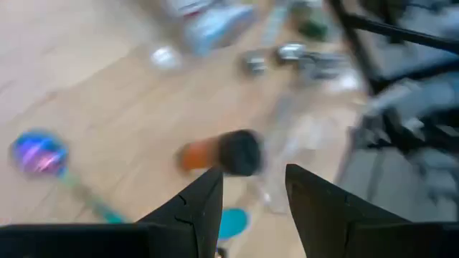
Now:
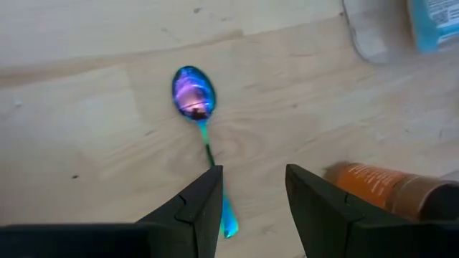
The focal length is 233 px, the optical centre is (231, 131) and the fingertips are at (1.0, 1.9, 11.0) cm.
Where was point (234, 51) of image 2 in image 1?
[63, 103]
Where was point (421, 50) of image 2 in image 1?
[201, 54]
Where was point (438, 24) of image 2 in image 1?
[203, 34]
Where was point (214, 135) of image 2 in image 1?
[81, 173]
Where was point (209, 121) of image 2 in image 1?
[68, 166]
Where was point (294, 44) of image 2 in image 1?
[111, 81]
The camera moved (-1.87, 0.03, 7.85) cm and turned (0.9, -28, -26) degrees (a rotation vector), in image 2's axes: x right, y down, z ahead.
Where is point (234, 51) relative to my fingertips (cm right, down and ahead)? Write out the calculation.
Match in image 1: (63, 103)
Lens distortion: small
Without the rotation = (63, 103) rotated by (-0.9, 28, 26) degrees = (218, 75)
Parallax in y = 75 - 51 = 24 px
Pixels from centre = 75 - 131 = -56 px
Depth = (focal length · move down - pixels from centre · move ahead) / parallax = (233 · 0.03 - (-56) · 7.85) / 24 = (6.99 - (-439.6)) / 24 = 446.59 / 24 = 18.6 cm
Right of the camera = (x - centre x) · depth / focal length = (234 - 231) · 18.6 / 233 = 0.2 cm
Down from the camera = (y - centre y) · depth / focal length = (51 - 131) · 18.6 / 233 = -6.4 cm
Offset = (right, down, depth) - fingertips = (0.2, -6.4, 18.6) - (1.0, 1.9, 11.0) = (-0.8, -8.3, 7.6) cm
If I closed now, would that point be between the fingertips? no
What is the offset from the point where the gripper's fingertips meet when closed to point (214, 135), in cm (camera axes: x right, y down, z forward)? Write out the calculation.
Match in image 1: (81, 173)
Lens distortion: small, but there's too little parallax to triangulate reliably
Depth by eye ≈ 17.6 cm
Right of the camera = (x - centre x) · depth / focal length = (214 - 231) · 17.6 / 233 = -1.3 cm
Down from the camera = (y - centre y) · depth / focal length = (135 - 131) · 17.6 / 233 = 0.3 cm
Offset = (right, down, depth) - fingertips = (-1.3, 0.3, 17.6) - (1.0, 1.9, 11.0) = (-2.3, -1.6, 6.6) cm
If I closed now, would that point be between the fingertips? no
